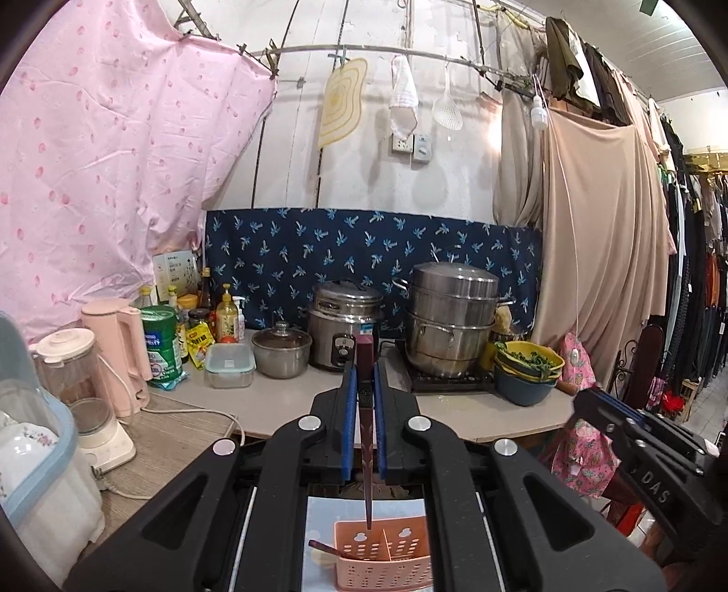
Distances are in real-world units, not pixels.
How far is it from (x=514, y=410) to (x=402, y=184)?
3.190ft

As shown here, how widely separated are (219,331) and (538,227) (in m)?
1.383

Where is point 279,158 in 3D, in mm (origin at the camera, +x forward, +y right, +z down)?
(1074, -373, -595)

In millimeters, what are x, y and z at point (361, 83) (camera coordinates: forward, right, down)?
(771, -12, -738)

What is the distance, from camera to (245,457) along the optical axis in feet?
0.212

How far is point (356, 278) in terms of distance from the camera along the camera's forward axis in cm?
108.4

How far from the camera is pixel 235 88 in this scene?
2.578ft

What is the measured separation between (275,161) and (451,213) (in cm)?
80.9

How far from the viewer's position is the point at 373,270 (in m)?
1.080

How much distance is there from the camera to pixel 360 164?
1108 millimetres

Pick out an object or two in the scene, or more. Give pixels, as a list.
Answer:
- dark red chopstick (365,437)
- pink utensil basket (387,560)

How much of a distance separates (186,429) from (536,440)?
1050mm

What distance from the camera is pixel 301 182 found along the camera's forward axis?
1104 mm

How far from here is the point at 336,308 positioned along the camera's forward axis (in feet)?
2.727

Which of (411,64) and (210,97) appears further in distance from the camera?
(411,64)

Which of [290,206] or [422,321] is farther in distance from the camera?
[290,206]

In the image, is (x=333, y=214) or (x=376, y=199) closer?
(x=333, y=214)

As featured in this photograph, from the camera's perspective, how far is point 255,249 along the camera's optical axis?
3.456 feet
